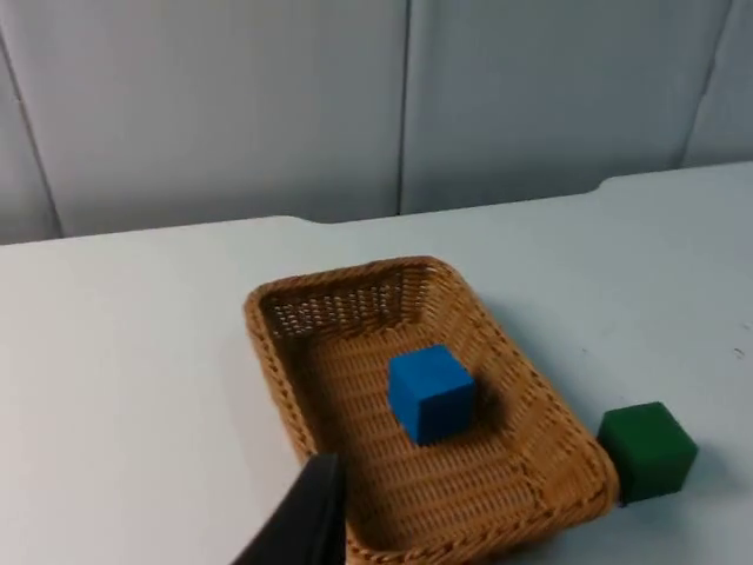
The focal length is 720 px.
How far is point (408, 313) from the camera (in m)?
0.683
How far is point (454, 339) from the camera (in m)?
0.645
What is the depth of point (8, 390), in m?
0.613
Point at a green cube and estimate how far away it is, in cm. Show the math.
Location: (646, 450)
Edges: (635, 407), (666, 494)
Size in the image = √((666 − 635)² + (494 − 407)²) = 92 px
True size ≈ 6.9 cm
Depth = focal length × true size ÷ size in the image = 720 × 6.9 ÷ 92 = 54.0 cm
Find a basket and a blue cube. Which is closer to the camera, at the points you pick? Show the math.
Basket: at (342, 279), depth ≈ 64.9 cm
Blue cube: at (432, 394), depth ≈ 53.7 cm
Compare the depths: 53.7 < 64.9
Closer to the camera: blue cube
